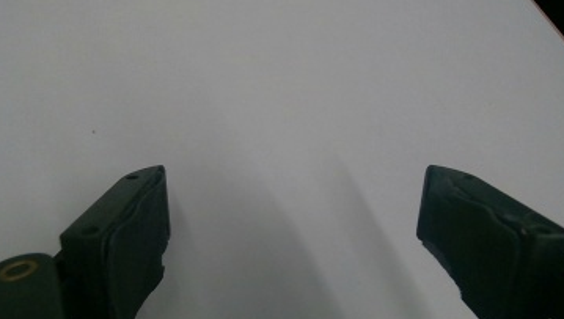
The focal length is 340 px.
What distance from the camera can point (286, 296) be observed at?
11.4 centimetres

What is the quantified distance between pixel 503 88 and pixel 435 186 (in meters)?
0.207

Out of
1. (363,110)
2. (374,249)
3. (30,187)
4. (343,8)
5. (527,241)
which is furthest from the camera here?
(343,8)

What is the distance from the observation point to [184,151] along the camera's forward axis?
0.393 feet

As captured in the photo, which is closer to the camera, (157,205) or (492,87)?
(157,205)

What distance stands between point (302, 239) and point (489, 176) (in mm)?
130

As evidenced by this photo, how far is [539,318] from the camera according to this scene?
0.226 feet

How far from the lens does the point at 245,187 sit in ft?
0.409

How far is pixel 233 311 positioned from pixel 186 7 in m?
0.127

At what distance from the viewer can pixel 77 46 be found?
11.8cm

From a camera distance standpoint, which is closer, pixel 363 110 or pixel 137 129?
pixel 137 129

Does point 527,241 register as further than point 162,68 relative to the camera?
No

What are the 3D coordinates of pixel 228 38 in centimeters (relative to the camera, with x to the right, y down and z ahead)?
(-2.4, -5.4, 15.3)

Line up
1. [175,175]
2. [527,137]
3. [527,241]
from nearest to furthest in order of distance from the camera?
[527,241]
[175,175]
[527,137]

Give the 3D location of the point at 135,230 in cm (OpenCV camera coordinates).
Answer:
(-3.0, 1.5, 6.9)

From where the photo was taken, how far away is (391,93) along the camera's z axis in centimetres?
19.0

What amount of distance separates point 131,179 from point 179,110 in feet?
0.169

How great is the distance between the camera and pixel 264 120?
0.142 metres

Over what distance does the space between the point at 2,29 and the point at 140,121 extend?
0.054m

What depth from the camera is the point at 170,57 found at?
134 millimetres

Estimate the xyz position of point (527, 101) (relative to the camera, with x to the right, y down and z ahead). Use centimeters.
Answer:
(17.9, -4.3, 25.9)

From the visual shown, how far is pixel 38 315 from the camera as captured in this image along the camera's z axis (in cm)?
4.7

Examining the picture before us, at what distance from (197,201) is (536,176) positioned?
213mm
